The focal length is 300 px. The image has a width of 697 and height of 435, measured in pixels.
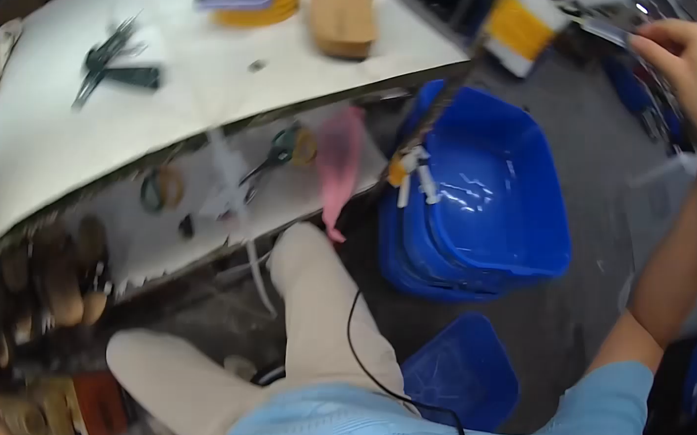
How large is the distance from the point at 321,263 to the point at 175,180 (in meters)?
0.379

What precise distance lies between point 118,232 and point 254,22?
0.542 meters

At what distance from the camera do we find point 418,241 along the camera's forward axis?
745 millimetres

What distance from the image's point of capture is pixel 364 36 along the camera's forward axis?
0.929ft

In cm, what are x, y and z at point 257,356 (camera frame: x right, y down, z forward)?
(-30.6, 48.6, 94.2)

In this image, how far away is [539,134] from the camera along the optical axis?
88.2 cm

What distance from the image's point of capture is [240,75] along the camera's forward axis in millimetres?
249

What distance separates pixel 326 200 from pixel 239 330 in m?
0.608

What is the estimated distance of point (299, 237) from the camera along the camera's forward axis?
588 mm

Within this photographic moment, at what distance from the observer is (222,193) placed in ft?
1.981

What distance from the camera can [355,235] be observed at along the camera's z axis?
97.8cm

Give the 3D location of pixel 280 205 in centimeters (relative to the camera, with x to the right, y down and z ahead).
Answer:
(-14.5, -2.5, 63.9)

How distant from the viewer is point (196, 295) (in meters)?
0.883

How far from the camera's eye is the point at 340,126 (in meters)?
0.707

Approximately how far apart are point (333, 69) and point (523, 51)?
0.225m

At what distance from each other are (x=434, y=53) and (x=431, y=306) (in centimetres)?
100.4

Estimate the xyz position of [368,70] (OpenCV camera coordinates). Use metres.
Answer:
(0.024, -0.151, 0.287)
